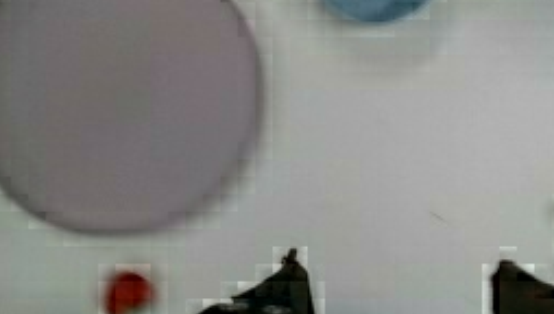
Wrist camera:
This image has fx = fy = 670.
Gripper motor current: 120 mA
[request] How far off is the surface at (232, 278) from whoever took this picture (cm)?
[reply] 53.5
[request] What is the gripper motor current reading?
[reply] 120 mA
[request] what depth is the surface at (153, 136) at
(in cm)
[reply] 52.3
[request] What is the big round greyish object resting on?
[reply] It is resting on a pale, whitish surface.
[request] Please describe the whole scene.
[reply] The camera looks down at a pale, whitish surface. A round greyish-mauve object, perhaps a plate or lid, is at the upper left, and part of a blue object shows at the top edge. A small red object and two dark gripper fingers are along the bottom, and the image is rather blurry.
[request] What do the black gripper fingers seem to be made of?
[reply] Possibly plastic or rubber
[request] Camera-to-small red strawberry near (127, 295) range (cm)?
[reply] 53.2
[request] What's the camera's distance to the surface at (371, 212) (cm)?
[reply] 53.8
